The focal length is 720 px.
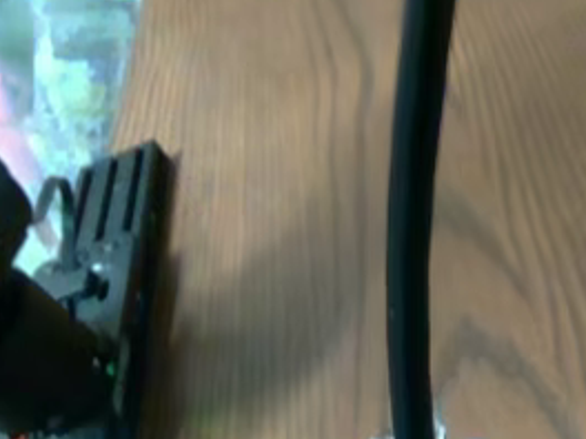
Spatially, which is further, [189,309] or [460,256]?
[189,309]

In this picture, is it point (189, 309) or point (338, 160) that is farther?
point (338, 160)

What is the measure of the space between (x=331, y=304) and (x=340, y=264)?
0.026 meters

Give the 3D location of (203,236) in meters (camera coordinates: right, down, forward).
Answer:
(-0.053, 0.011, 0.458)

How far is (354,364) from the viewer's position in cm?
33.6

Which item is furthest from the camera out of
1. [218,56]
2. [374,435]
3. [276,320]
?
[218,56]

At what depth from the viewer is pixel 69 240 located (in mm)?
462

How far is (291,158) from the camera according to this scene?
18.60 inches

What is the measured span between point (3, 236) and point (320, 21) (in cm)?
34.9

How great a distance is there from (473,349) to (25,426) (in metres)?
0.206

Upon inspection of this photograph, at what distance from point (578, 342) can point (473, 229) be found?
89 millimetres

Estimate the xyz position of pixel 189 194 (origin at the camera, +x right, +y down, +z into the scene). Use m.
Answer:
(-0.065, -0.016, 0.495)

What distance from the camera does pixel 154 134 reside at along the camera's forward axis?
0.575 metres

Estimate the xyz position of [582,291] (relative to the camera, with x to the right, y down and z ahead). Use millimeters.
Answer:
(129, 32, 304)

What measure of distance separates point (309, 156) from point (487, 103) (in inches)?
4.60

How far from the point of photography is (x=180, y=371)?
1.265 ft

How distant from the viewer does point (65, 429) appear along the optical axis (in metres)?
0.349

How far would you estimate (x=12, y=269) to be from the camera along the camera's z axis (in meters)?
0.329

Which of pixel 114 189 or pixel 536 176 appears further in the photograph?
pixel 114 189

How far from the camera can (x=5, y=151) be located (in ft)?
3.173

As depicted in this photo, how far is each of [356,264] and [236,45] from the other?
299 millimetres

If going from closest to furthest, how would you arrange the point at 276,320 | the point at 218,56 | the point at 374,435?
1. the point at 374,435
2. the point at 276,320
3. the point at 218,56

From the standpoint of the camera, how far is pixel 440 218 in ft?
1.232
